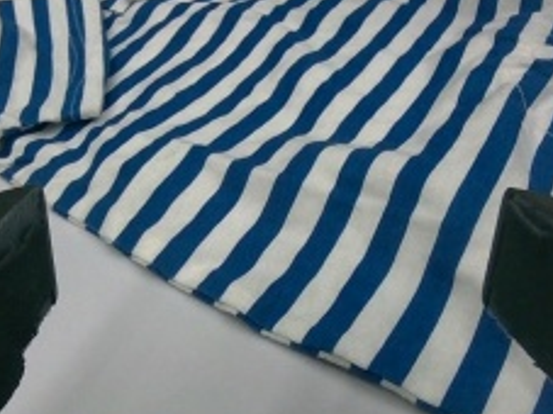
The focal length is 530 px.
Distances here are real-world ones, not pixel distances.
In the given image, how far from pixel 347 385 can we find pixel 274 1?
0.701 feet

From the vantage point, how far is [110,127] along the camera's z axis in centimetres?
22.0

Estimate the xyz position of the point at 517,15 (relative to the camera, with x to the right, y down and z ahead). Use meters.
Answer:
(0.103, -0.082, 0.239)

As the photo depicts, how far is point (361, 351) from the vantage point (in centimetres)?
14.1

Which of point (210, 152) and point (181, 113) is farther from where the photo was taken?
point (181, 113)

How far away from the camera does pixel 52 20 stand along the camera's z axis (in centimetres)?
28.5

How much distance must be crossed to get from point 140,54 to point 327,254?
16.1 centimetres

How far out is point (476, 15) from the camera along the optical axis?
0.838 feet

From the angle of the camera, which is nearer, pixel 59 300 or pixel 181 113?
pixel 59 300

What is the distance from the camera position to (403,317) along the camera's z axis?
0.15 metres

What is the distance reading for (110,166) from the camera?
197 millimetres

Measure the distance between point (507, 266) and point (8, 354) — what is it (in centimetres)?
8.4

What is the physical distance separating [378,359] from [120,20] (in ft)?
0.79

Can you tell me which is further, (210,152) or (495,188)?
(210,152)

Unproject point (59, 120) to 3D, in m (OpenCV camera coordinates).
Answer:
(-0.095, -0.038, 0.227)

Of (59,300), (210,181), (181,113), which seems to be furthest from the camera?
(181,113)

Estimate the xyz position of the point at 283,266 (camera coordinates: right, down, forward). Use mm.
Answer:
(2, 19, 166)

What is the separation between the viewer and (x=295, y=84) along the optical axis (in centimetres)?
23.3

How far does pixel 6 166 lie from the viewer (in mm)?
215

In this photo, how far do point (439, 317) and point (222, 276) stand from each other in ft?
0.21

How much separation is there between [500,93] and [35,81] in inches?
8.09

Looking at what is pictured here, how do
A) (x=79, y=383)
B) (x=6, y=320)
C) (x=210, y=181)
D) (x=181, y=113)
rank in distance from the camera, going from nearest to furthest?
(x=6, y=320) < (x=79, y=383) < (x=210, y=181) < (x=181, y=113)

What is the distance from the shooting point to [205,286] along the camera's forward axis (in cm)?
16.2
